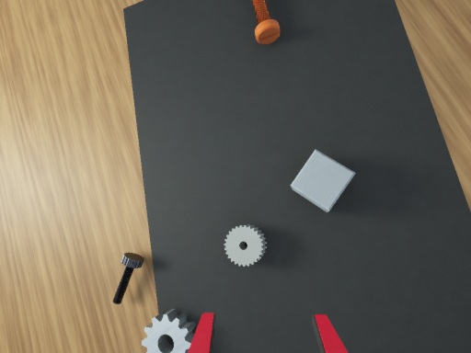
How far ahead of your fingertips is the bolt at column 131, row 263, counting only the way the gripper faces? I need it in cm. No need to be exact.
11 cm
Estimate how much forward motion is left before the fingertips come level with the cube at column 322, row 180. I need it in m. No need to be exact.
0.09 m
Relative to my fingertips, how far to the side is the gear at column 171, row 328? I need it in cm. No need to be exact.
left by 7 cm
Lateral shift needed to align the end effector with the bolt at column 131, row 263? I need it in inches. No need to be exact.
left by 4 in
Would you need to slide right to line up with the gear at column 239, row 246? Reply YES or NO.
NO
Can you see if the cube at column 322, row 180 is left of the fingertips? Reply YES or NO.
NO
